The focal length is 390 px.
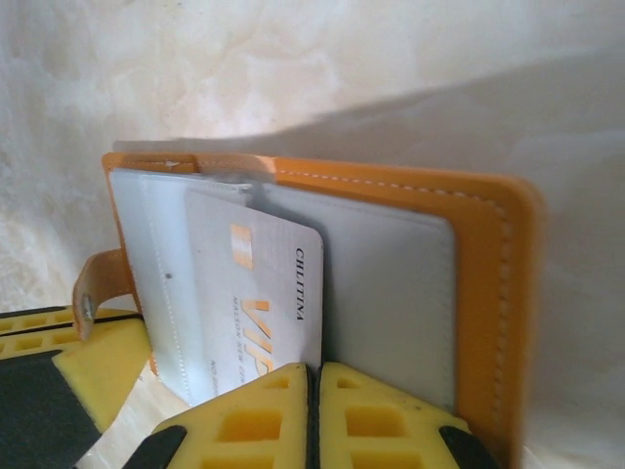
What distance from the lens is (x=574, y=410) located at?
0.08 metres

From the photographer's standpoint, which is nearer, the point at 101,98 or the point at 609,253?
the point at 609,253

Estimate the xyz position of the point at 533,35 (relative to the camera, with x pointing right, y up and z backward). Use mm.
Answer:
(37, 34, -64)

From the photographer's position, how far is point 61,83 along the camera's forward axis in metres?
0.17

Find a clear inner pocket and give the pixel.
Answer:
(391, 283)

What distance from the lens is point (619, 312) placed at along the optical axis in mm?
67

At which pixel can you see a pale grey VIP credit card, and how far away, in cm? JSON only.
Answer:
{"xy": [256, 294], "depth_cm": 9.8}

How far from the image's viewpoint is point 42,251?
24.6cm

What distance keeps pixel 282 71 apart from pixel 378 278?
0.187 ft

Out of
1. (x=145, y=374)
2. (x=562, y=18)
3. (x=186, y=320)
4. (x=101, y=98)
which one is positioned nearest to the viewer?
(x=562, y=18)

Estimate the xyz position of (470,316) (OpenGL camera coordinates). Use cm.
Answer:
(2.8, -1.4, -6.9)

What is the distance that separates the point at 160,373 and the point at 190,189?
0.319 feet

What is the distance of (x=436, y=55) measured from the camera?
0.07m

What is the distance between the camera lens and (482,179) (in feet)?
0.21

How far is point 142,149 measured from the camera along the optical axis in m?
0.14

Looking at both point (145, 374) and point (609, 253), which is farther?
point (145, 374)

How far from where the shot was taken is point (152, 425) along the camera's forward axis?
0.21 m

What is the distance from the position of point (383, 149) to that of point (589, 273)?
4.6 cm

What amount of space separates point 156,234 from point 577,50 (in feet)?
0.38
